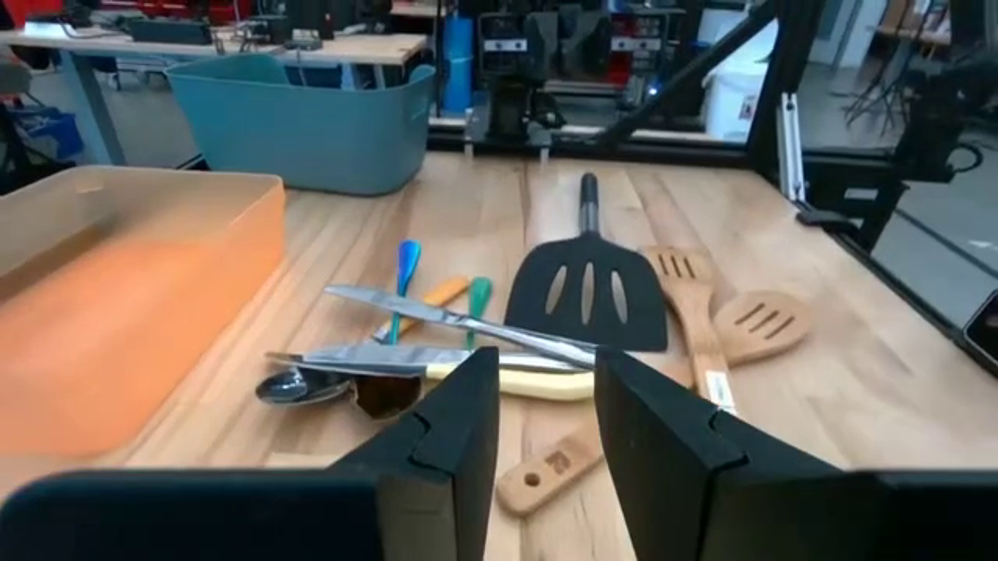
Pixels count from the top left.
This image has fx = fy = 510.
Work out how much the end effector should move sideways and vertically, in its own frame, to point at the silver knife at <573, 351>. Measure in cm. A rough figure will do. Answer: Shift 4 cm right and 10 cm down.
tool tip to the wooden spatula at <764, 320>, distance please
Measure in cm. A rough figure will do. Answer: 35 cm.
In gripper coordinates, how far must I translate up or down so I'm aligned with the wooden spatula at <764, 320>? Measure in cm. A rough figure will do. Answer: The gripper should go 11 cm down.
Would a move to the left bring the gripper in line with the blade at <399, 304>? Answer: yes
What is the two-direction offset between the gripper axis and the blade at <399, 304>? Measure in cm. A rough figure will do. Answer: The gripper should go 9 cm left and 8 cm down.
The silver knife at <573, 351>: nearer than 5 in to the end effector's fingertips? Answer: no
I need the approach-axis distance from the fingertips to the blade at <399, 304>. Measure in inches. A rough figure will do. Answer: That'd be 10 in.
